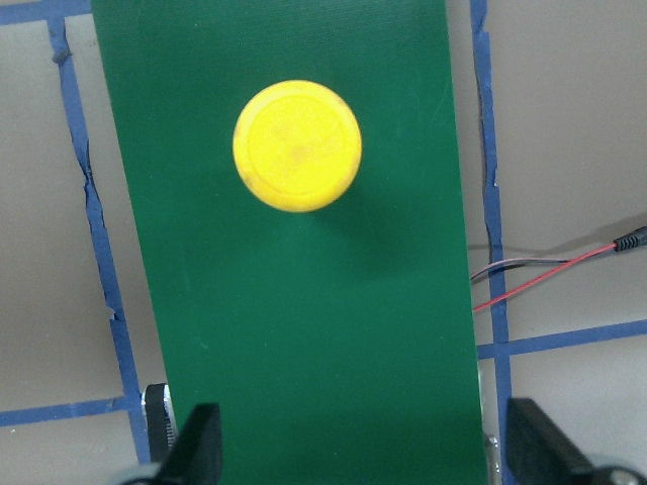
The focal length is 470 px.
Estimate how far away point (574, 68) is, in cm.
27.4
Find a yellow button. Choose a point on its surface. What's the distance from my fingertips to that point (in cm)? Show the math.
Where the fingertips would meet: pixel (360, 415), depth: about 16.0 cm
Yellow button: pixel (297, 136), depth: about 15.7 cm
Forward = object depth - fingertip depth = 15.7 - 16.0 = -0.3 cm
Right of the fingertips: about -2.1 cm
Down from the fingertips: about -9.5 cm
Total distance = sqrt(forward^2 + right^2 + down^2) = sqrt((-0.3)^2 + (-2.1)^2 + (-9.5)^2) = 9.7 cm
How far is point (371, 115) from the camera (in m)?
0.206
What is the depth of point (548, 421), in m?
0.128
